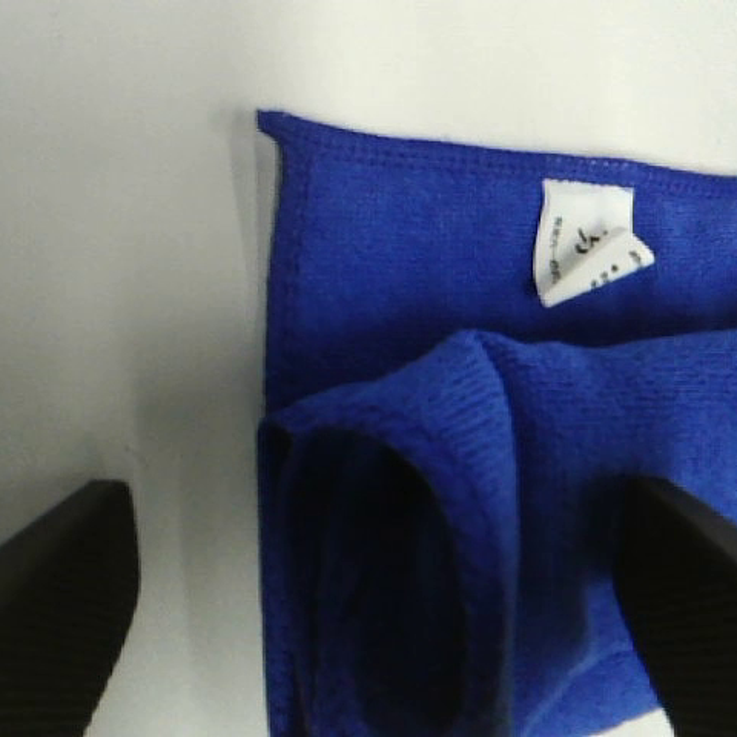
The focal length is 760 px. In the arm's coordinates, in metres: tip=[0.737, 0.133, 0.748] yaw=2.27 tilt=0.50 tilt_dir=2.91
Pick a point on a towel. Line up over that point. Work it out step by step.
Towel: pixel (390, 525)
Spot straight below the gripper: (375, 534)
Offset right in the picture ≈ -0.001 m
Offset up in the picture ≈ 0.003 m
Picture right, in the arm's axes = (cos(yaw), sin(yaw)) = (cos(2.27), sin(2.27)) = (-0.644, 0.765)
Picture up, in the arm's axes = (-sin(yaw), cos(yaw)) = (-0.765, -0.644)
Move = offset right · picture right + offset up · picture up = -0.001 · (-0.644, 0.765) + 0.003 · (-0.765, -0.644) = (-0.002, -0.003) m
Target = tip + move = (0.737, 0.133) + (-0.002, -0.003) = (0.735, 0.130) m
Distance to move = √((-0.002)² + (-0.003)²) = 0.004 m
Already lined up (within 0.02 m)? 0.004 < 0.02, so yes
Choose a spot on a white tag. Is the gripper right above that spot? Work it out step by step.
White tag: pixel (585, 264)
Spot straight below the gripper: (375, 534)
Offset right in the picture ≈ 0.040 m
Offset up in the picture ≈ 0.043 m
Picture right, in the arm's axes = (cos(yaw), sin(yaw)) = (cos(2.27), sin(2.27)) = (-0.644, 0.765)
Picture up, in the arm's axes = (-sin(yaw), cos(yaw)) = (-0.765, -0.644)
Move = offset right · picture right + offset up · picture up = 0.040 · (-0.644, 0.765) + 0.043 · (-0.765, -0.644) = (-0.059, 0.003) m
Target = tip + move = (0.737, 0.133) + (-0.059, 0.003) = (0.678, 0.136) m
Distance to move = √((-0.059)² + 0.003²) = 0.059 m
Lined up (within 0.02 m)? 0.059 ≥ 0.02, so no
